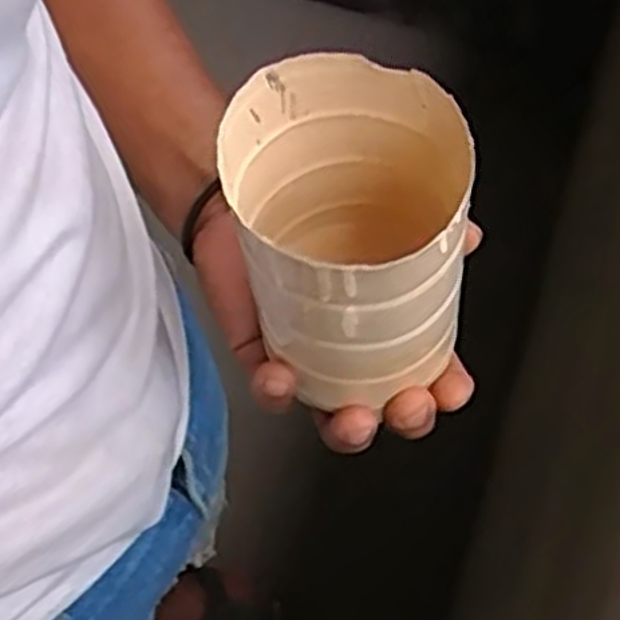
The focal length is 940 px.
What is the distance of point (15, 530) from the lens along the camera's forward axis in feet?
1.200

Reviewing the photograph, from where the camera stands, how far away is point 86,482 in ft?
1.262

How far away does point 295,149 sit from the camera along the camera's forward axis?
1.201 feet

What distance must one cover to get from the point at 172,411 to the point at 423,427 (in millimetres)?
118

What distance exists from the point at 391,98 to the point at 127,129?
0.158m

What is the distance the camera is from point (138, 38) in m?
0.457

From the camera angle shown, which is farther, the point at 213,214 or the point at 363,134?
the point at 213,214

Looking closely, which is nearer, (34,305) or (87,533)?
(34,305)

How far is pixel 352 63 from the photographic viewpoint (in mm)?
327

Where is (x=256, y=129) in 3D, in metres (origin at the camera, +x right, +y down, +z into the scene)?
(-0.019, -0.066, 0.343)

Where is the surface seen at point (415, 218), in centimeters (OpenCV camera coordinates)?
(4.6, -4.0, 41.2)

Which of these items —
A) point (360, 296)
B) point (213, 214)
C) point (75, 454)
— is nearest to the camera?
point (360, 296)

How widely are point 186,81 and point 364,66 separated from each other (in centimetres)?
15.4

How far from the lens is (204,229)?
17.26 inches

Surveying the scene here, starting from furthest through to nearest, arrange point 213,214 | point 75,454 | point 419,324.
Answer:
1. point 213,214
2. point 75,454
3. point 419,324

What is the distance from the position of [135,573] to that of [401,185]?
0.269 meters

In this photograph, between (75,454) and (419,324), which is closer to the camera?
(419,324)

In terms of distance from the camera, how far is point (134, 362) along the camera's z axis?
41.2 cm

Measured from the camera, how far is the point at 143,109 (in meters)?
0.449

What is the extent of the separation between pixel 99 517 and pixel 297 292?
14.5cm

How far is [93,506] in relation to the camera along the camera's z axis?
0.386 metres

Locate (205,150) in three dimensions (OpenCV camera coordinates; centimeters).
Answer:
(-4.9, -7.5, 44.6)

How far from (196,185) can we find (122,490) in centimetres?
14.4
